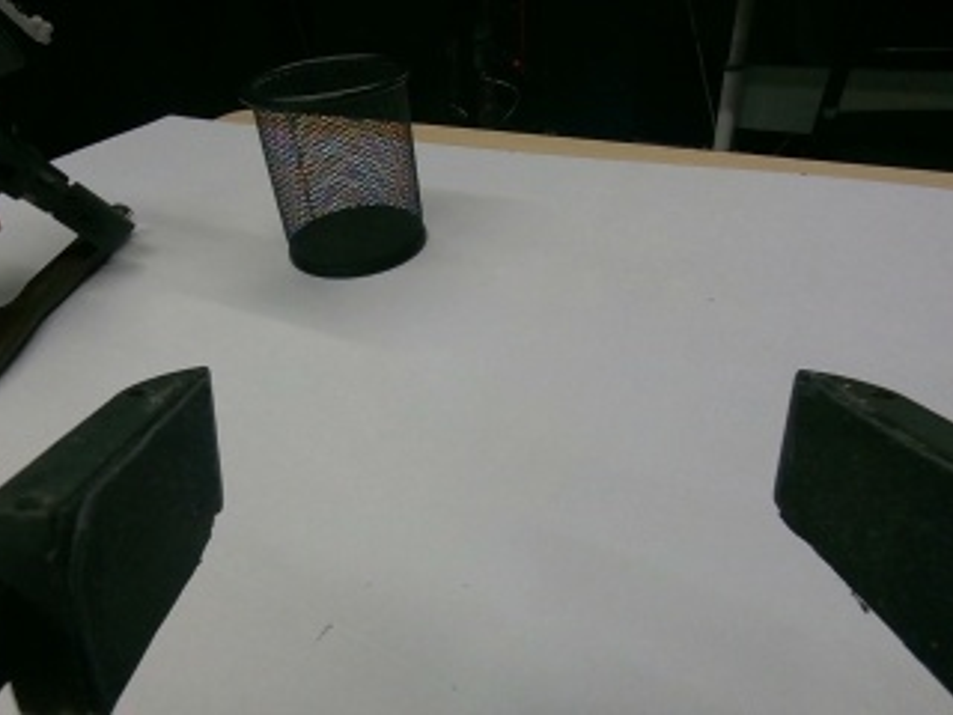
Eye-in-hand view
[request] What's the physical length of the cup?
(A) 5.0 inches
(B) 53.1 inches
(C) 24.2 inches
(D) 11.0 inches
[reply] A
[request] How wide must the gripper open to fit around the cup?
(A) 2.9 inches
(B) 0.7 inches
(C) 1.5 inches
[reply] A
